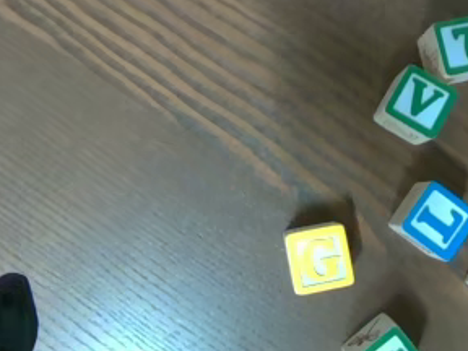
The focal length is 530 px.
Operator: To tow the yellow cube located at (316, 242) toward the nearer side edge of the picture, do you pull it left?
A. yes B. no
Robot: B
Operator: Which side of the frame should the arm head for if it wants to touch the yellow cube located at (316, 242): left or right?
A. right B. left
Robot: A
